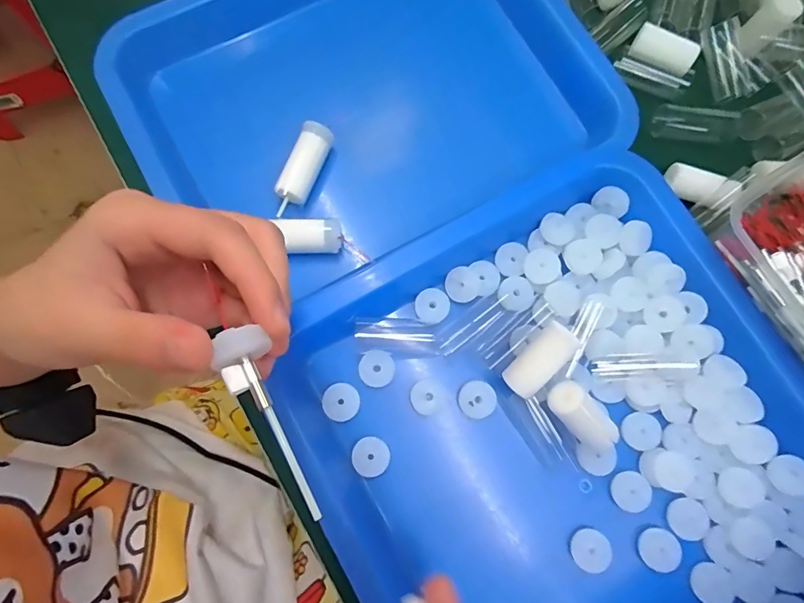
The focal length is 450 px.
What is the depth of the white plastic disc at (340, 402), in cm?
25.6
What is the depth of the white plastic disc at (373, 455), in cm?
25.2
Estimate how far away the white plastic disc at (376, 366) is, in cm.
26.0
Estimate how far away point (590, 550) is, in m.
0.243
